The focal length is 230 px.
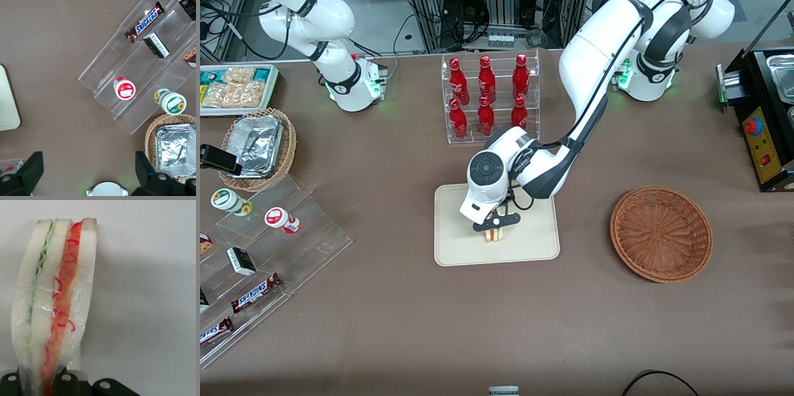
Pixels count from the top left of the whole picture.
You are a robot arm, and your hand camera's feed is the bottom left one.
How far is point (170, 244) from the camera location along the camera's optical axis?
20.6cm

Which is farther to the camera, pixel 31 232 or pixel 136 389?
pixel 136 389

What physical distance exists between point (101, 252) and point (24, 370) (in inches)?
4.71

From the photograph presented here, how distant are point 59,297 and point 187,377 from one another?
187 millimetres

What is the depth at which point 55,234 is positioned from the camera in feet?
0.524

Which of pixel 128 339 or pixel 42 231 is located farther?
pixel 128 339

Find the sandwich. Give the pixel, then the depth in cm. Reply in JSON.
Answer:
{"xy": [53, 301], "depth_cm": 13.2}

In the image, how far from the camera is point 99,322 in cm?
22.4

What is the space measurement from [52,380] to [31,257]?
0.251 ft

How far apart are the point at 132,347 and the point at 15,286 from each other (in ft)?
0.420

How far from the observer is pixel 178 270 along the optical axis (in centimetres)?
21.5

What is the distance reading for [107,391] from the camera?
0.356 feet

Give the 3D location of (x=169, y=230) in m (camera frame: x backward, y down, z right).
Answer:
(-0.202, -0.057, 0.059)

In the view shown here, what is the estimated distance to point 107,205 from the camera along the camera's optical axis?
0.188m

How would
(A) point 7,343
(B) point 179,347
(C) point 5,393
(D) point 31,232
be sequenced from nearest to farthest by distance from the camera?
1. (C) point 5,393
2. (D) point 31,232
3. (A) point 7,343
4. (B) point 179,347

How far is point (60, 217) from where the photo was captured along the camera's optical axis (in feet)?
0.610

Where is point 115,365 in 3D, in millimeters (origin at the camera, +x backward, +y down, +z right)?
(-243, 68, 17)

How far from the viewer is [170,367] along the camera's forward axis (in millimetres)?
251
